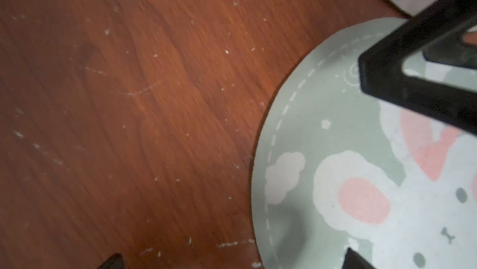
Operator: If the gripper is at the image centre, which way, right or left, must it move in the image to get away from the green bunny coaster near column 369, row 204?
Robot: Left.
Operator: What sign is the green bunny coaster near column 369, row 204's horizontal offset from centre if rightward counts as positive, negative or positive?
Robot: Positive.
